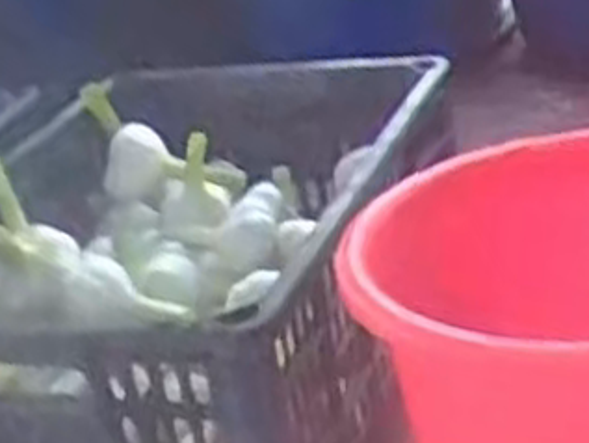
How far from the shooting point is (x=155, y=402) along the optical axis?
28.19 inches

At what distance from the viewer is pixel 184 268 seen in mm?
914

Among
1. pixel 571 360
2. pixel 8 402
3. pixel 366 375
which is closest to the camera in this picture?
pixel 571 360

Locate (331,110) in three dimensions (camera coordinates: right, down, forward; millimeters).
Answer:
(30, -89, 1067)

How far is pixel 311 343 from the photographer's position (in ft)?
2.60

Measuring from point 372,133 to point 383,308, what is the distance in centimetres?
45.8

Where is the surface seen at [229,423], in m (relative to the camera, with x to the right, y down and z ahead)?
(-0.035, 0.109, 0.715)

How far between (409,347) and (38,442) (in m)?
0.26

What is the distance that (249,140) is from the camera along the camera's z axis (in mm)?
1141

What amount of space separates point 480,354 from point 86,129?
18.75 inches

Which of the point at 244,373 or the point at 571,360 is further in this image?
the point at 244,373

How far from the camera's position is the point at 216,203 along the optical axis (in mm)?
993

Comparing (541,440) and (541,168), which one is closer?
(541,440)

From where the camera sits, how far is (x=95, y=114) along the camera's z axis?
3.363 feet

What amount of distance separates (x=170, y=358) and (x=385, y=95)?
0.40 meters

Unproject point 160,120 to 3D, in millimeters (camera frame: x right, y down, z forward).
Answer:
(-116, -88, 1179)

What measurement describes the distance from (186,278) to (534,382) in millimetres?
357

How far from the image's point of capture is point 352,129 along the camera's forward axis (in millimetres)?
1076

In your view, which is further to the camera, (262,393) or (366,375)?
(366,375)

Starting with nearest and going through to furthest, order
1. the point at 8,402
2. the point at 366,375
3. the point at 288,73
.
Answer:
the point at 8,402 → the point at 366,375 → the point at 288,73

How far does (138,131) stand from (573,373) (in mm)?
488

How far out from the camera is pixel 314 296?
790mm

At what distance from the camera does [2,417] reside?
30.27 inches
